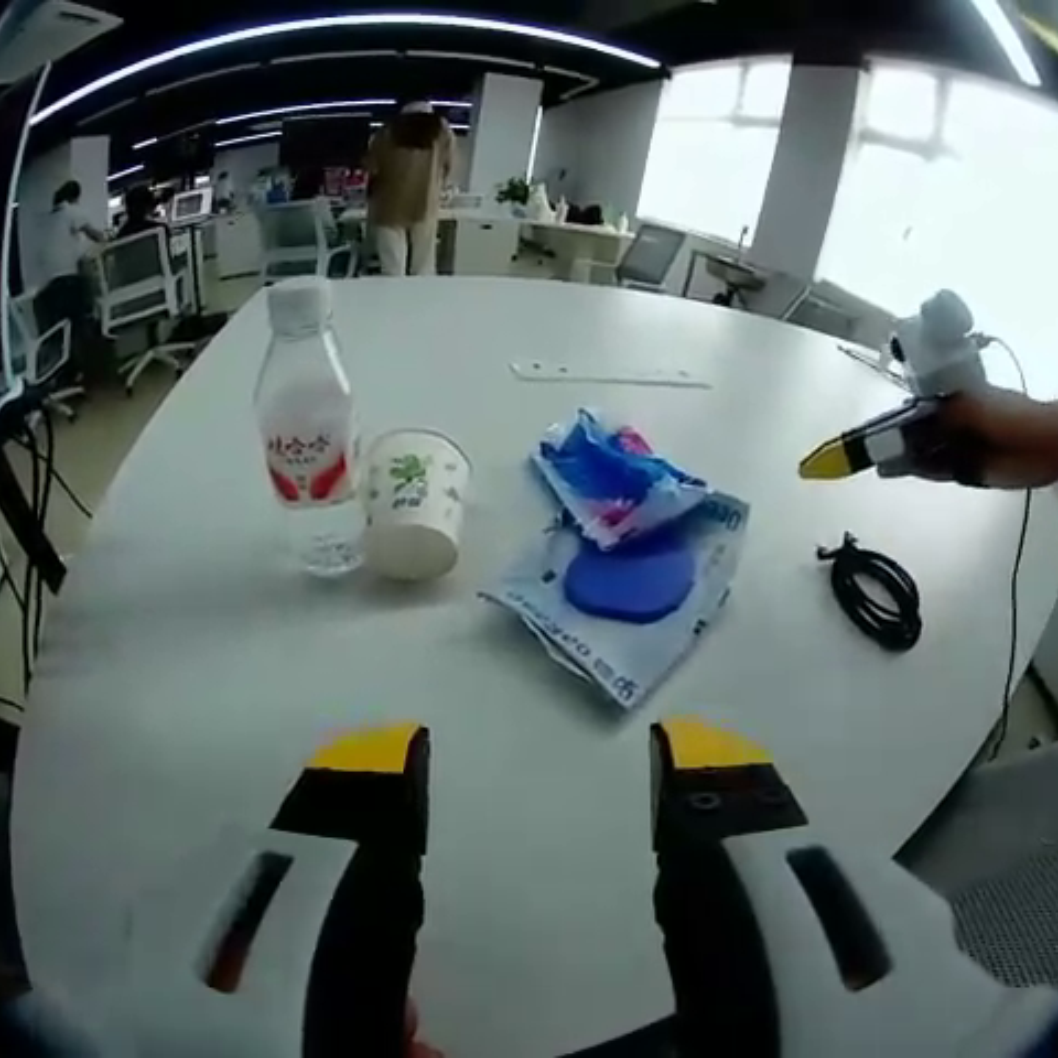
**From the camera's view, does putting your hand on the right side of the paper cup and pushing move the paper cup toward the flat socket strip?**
no

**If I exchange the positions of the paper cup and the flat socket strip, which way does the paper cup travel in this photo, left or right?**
right

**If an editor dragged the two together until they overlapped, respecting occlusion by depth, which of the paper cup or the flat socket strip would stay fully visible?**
the paper cup

